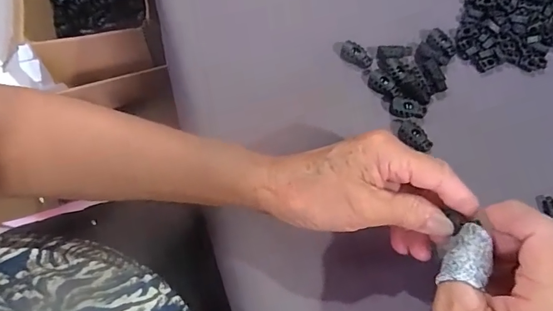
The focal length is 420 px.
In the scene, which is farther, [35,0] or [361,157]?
[35,0]

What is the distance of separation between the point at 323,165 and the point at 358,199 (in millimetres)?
29

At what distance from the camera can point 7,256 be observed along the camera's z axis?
30.3 centimetres

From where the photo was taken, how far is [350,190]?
253 millimetres

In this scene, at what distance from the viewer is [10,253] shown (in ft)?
1.00

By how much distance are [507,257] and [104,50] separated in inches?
27.51

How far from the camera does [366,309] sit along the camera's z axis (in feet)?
0.95

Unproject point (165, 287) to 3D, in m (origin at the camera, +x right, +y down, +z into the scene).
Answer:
(-0.086, 0.102, 0.326)

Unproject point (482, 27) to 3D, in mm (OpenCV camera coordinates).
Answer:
(181, -113, 370)

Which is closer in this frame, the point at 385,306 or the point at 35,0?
the point at 385,306

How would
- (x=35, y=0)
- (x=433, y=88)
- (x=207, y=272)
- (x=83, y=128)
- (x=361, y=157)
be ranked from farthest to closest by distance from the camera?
1. (x=35, y=0)
2. (x=207, y=272)
3. (x=433, y=88)
4. (x=83, y=128)
5. (x=361, y=157)

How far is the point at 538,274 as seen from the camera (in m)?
0.21

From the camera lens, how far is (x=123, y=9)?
32.93 inches

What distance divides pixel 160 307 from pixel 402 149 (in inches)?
8.11

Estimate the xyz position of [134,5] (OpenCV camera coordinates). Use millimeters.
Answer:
(-283, -300, 839)

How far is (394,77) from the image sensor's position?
0.35 meters

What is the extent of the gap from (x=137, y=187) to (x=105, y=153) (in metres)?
0.03

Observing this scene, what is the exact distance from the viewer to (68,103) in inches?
11.54

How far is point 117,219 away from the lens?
0.50 metres

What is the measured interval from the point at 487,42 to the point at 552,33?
0.06 meters

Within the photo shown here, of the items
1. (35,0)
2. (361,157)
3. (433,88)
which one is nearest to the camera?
(361,157)

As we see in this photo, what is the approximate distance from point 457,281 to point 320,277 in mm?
99

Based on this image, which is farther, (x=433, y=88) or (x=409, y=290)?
(x=433, y=88)
